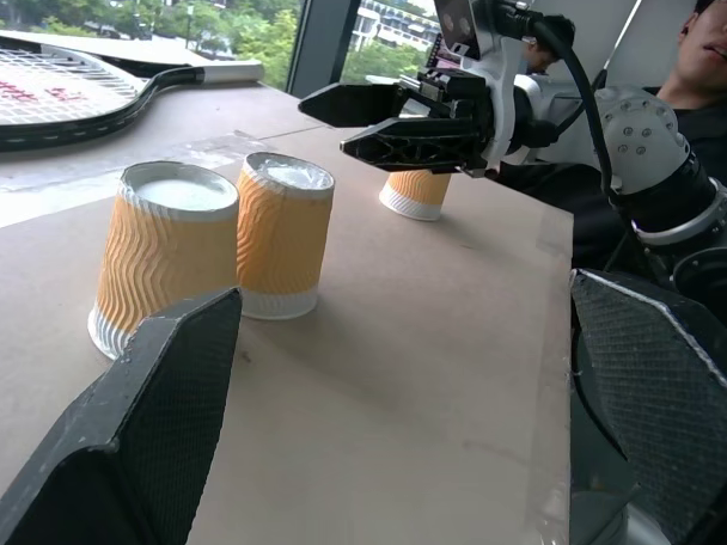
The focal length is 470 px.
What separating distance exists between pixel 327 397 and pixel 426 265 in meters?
0.196

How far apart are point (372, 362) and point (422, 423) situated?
4.8 centimetres

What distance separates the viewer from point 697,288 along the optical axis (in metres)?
0.338

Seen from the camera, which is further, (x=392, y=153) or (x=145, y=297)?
(x=392, y=153)

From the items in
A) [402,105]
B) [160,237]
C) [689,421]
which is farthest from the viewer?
[402,105]

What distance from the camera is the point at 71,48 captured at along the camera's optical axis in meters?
0.546

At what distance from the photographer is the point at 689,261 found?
0.337m

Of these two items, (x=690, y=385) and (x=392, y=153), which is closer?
(x=690, y=385)

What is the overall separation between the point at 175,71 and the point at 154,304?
50.2 cm

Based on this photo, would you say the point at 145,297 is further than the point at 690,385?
Yes

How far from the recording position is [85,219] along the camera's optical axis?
0.314 metres

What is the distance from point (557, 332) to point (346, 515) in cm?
24.3

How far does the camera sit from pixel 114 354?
0.743ft

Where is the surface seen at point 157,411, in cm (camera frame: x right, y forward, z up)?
(-2.8, 6.4, -1.9)

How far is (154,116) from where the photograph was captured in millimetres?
514

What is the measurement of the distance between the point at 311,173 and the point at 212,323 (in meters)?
0.208

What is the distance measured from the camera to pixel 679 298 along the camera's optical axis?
0.075 metres

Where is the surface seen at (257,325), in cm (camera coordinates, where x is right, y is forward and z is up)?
(-6.2, 27.9, -3.1)

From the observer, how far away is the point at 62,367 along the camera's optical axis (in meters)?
0.208

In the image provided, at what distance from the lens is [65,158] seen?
376mm

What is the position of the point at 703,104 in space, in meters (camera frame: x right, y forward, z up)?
(0.649, 0.892, 0.321)

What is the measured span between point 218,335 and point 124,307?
0.512ft

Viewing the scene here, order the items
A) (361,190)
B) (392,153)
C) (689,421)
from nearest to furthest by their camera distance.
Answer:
(689,421) < (392,153) < (361,190)
